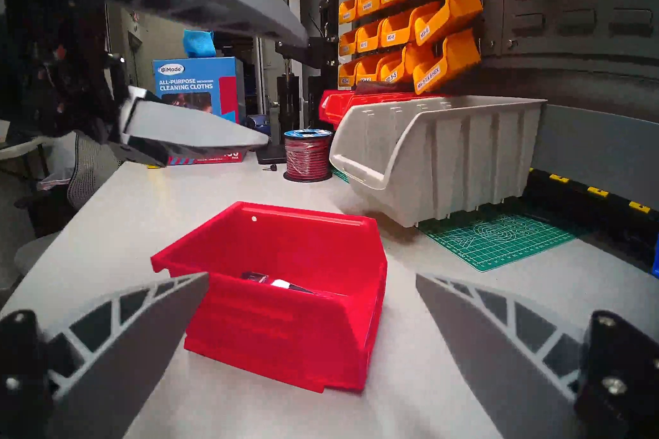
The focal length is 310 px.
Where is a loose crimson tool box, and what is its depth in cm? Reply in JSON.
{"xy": [285, 295], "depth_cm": 16.2}
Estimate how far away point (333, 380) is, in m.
0.18
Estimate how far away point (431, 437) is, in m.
0.15
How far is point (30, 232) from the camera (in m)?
1.74
